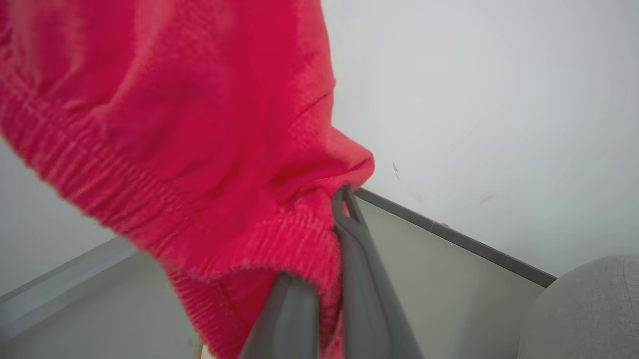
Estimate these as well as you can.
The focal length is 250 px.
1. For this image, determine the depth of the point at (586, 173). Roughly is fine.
53 centimetres
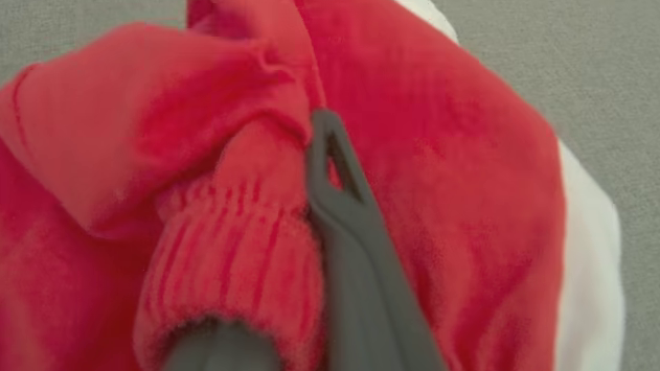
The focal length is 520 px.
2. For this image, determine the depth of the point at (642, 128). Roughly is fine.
35 centimetres
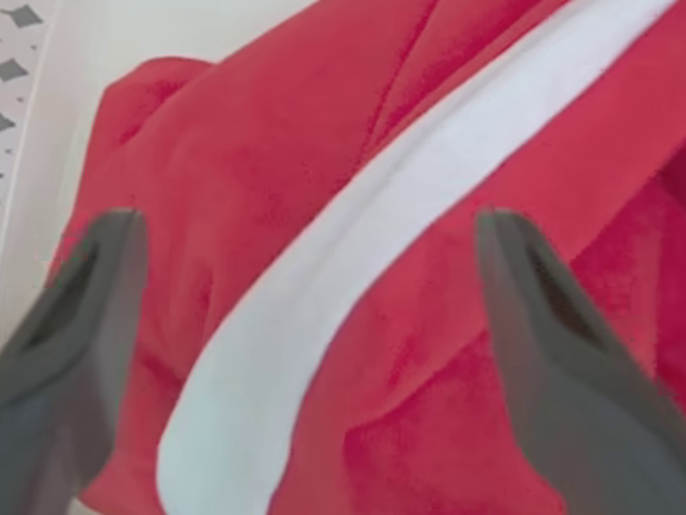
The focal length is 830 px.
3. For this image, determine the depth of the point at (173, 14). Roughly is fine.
23 centimetres
